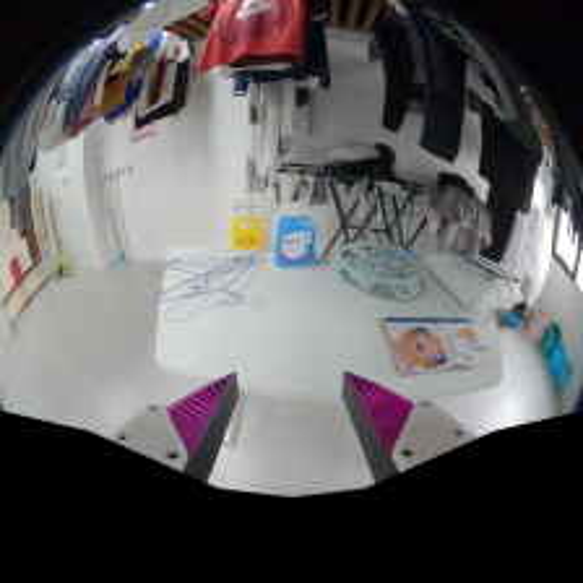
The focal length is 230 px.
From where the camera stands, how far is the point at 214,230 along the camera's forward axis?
78.50 inches

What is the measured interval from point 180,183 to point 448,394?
7.475 ft

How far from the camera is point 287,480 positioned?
2.570ft

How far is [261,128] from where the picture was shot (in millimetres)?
960

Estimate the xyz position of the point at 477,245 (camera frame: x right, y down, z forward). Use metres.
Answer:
(1.241, -0.299, 1.111)

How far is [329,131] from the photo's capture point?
4.564 feet

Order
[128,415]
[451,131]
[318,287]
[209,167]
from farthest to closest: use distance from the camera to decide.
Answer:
[209,167], [128,415], [318,287], [451,131]

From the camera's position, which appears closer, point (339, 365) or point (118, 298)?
point (339, 365)

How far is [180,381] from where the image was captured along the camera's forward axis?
1.156 metres

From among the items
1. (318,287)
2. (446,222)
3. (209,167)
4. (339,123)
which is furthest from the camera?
(209,167)

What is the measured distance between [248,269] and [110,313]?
64.42 inches

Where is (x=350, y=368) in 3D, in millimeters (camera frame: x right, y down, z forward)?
(125, 166, 459)

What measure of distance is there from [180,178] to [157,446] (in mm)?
2187

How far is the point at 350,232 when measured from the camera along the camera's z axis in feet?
5.816

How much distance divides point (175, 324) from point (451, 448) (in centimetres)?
60.8

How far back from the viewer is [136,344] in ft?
4.298

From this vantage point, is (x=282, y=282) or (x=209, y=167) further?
(x=209, y=167)

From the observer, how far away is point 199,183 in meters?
1.736

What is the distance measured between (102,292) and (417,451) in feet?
8.649

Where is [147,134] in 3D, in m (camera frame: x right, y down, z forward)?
(-1.381, -1.494, 1.410)

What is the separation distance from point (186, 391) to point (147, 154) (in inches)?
82.20

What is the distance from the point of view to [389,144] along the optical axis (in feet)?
4.565
